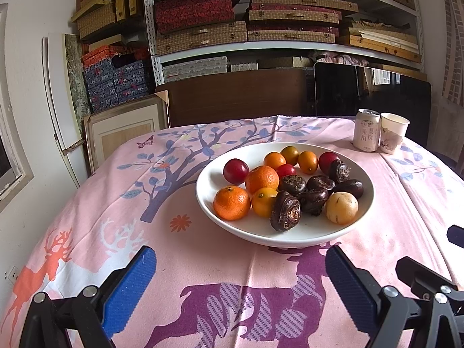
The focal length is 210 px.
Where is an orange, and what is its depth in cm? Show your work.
Position in the image: (232, 201)
Opposite edges: (213, 203), (250, 203)
Apparent size = 250 - 213 = 37 px
True size: about 4.5 cm
Distance = focal length * true size / apparent size = 210 * 4.5 / 37 = 25.5 cm
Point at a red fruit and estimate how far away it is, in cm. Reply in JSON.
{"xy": [326, 157], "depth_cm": 31.5}
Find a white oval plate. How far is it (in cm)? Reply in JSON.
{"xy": [313, 230], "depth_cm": 23.1}
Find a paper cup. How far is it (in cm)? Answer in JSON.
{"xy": [394, 125], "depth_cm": 34.4}
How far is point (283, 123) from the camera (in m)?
0.573
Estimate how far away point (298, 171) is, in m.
0.346
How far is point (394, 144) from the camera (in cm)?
36.6
